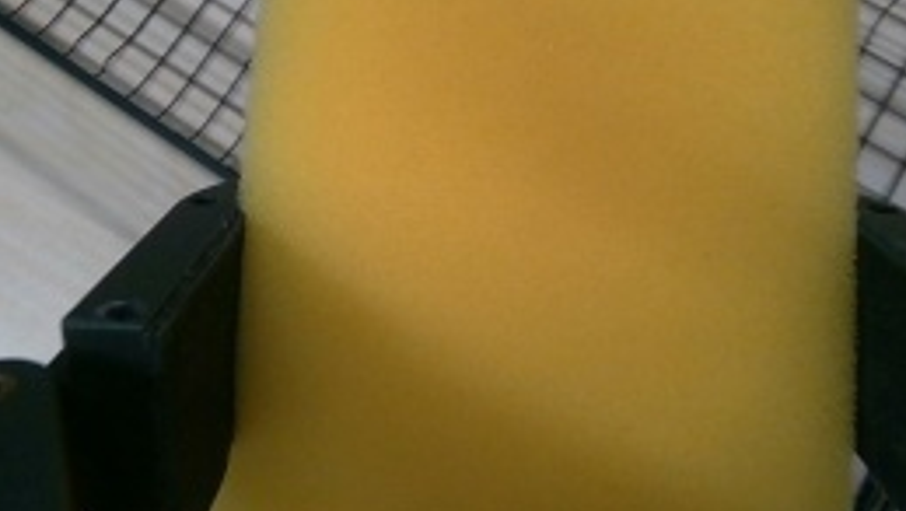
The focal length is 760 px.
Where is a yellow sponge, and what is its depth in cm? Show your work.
Pixel: (550, 190)
Edge pixels: (251, 221), (852, 228)
Apparent span = √((852 - 251)² + (228 - 221)²) = 601 px
True span ≈ 6.5 cm
Depth = focal length × true span / apparent span = 760 × 6.5 / 601 = 8.2 cm
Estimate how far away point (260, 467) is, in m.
0.08
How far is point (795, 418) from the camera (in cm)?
7.9
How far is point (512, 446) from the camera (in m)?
0.08
